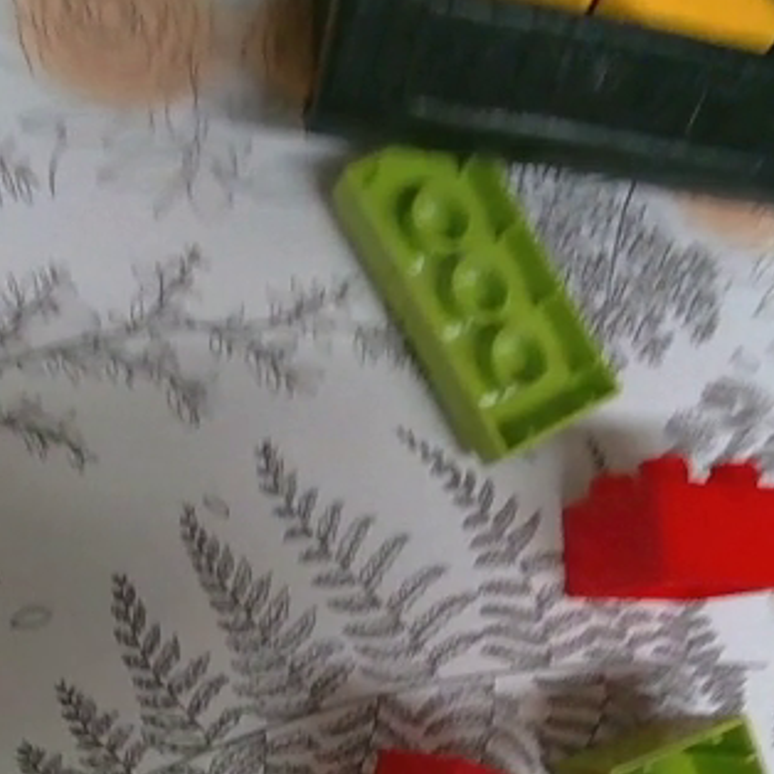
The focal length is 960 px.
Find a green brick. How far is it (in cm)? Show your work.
Pixel: (457, 264)
Edges: (399, 327), (540, 251)
Span in the image = sqrt((540 - 399)^2 + (327 - 251)^2) = 160 px
Physical span: about 3.4 cm
Distance = focal length * physical span / span in the image = 960 * 3.4 / 160 = 20.4 cm
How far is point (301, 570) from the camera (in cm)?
18.2
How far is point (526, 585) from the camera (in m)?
0.19
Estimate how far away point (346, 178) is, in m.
0.18
